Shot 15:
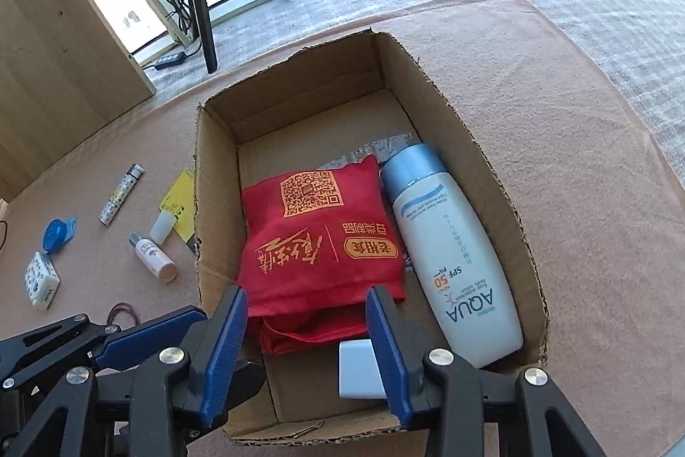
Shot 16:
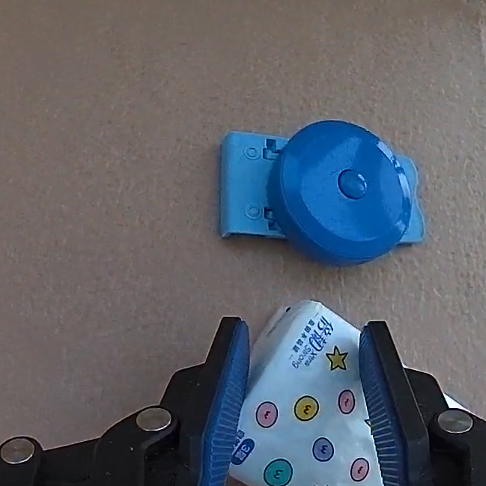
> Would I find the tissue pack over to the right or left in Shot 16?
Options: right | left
right
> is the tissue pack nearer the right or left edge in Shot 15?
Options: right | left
left
